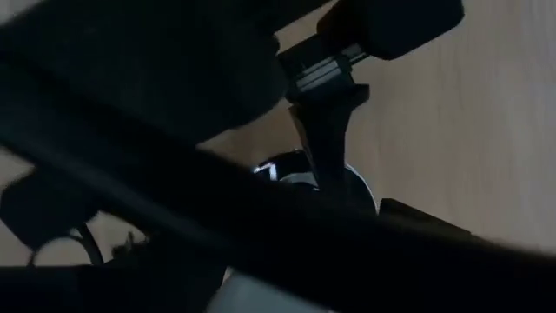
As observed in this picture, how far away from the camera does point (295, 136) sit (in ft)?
0.646

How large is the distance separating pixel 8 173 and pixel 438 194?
31.2cm

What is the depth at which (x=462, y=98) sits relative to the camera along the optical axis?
0.619 ft

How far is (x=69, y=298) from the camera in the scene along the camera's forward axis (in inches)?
1.42

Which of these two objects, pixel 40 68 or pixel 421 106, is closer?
pixel 40 68

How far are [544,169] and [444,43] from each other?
10.7 cm

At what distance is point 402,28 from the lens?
0.284 feet

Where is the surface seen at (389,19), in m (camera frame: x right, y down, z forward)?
(0.034, -0.042, 0.086)

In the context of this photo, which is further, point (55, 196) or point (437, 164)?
point (437, 164)

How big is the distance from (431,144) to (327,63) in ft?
0.414

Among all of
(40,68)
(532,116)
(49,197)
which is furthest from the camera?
(532,116)

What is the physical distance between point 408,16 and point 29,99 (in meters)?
0.095

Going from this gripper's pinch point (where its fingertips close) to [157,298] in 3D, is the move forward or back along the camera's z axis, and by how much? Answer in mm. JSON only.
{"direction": "back", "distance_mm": 55}

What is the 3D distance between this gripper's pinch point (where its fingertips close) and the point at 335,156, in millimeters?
24

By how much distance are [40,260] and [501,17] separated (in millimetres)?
371

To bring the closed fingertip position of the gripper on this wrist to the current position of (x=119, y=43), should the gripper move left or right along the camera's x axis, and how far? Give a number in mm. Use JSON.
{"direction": "left", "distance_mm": 35}

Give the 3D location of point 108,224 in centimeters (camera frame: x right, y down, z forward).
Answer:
(-12.6, 4.9, 20.6)

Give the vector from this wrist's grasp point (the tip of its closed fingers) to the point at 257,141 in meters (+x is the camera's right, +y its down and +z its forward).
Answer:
(-0.026, -0.030, 0.090)

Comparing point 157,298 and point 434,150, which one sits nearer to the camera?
point 157,298

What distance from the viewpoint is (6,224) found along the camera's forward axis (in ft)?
0.315

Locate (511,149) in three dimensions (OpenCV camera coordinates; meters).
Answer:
(0.155, -0.005, 0.187)

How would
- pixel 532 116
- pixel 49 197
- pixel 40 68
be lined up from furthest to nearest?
1. pixel 532 116
2. pixel 49 197
3. pixel 40 68

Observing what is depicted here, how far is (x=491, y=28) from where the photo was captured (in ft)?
0.613

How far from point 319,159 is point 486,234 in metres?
0.152

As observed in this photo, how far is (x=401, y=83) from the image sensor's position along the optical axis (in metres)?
0.191

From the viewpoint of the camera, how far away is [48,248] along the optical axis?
0.687ft

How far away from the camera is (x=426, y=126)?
0.625ft
